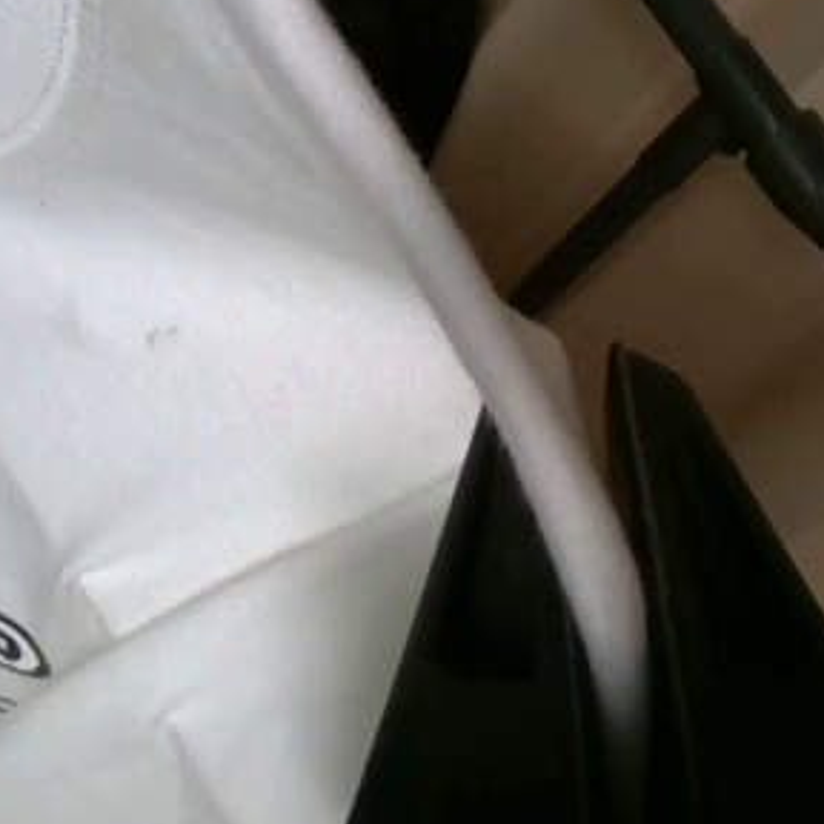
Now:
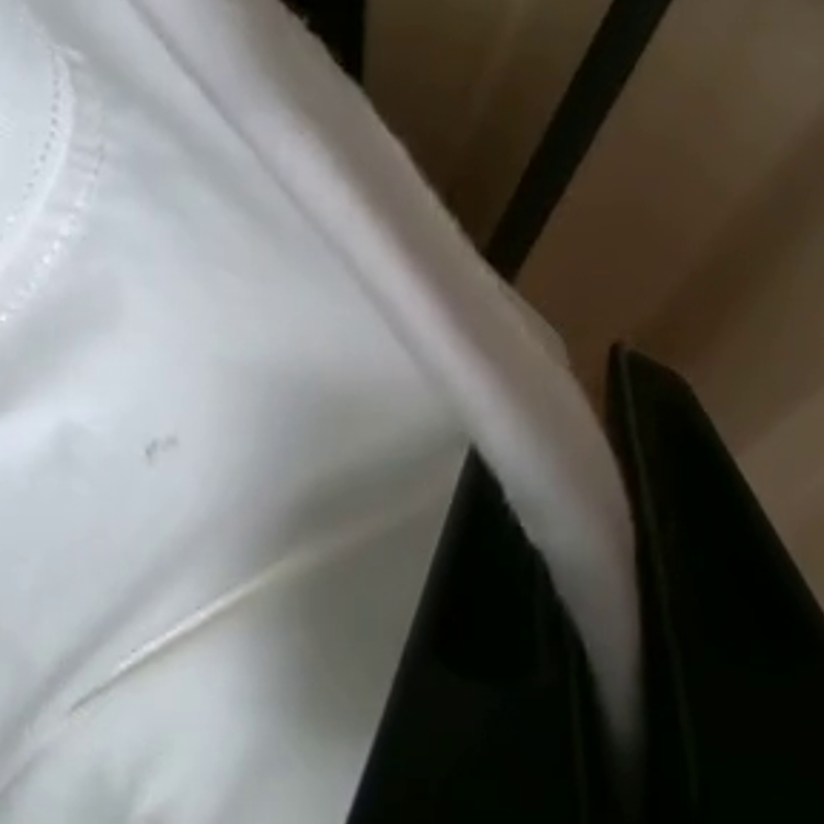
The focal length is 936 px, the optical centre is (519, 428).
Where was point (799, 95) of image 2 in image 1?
[755, 332]
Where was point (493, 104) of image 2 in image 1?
[517, 250]
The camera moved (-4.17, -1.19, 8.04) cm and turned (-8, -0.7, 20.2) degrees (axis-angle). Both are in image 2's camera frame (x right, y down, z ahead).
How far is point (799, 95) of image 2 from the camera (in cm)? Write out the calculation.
Same point in image 1: (755, 332)
Lens distortion: small
Without the rotation = (755, 332) rotated by (8, 0.7, -20.2) degrees = (702, 118)
Parallax in x = 702 − 799 = -97 px
Pixels from centre = 702 − 519 = 183 px
Depth = (focal length × move right − pixels from centre × move ahead) ÷ parallax = (936 × (-4.17) − 183 × 8.04) ÷ (-97) = (-3903.12 − 1471.32) ÷ (-97) = -5374.44 ÷ (-97) = 55.4 cm
